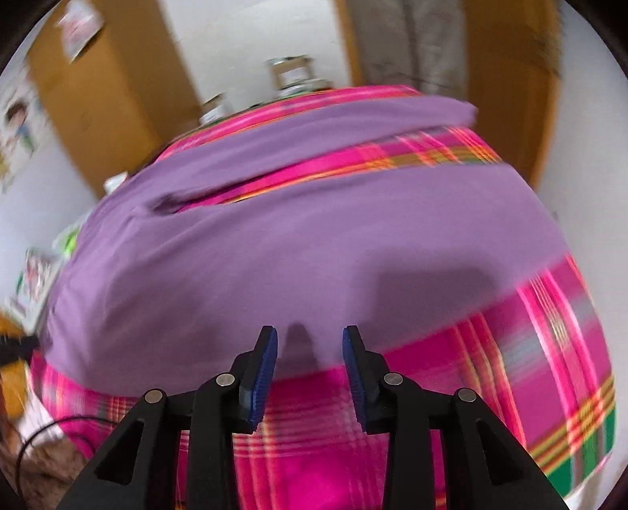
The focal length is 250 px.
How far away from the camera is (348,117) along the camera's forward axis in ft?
1.02

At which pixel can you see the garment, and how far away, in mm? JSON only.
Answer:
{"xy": [273, 242], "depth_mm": 186}

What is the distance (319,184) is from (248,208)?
2.64 inches

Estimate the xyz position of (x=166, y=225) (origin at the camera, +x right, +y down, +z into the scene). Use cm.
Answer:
(-15.2, -3.2, 22.1)

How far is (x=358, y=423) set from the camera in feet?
0.34

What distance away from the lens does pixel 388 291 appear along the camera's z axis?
147 millimetres

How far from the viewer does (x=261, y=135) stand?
0.33 meters

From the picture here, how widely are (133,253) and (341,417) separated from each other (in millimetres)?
248

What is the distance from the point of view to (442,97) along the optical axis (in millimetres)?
308

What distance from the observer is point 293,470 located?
0.09 metres

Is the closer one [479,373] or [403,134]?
[479,373]

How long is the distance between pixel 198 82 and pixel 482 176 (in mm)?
1712

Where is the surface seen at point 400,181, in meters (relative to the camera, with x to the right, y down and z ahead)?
(0.079, -0.068, 0.209)

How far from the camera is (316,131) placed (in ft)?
0.98

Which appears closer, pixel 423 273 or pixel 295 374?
pixel 295 374

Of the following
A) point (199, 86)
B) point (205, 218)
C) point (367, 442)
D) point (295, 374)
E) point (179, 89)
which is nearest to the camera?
point (367, 442)

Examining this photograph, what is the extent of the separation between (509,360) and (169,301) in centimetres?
24.2

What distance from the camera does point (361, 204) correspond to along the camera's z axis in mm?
197
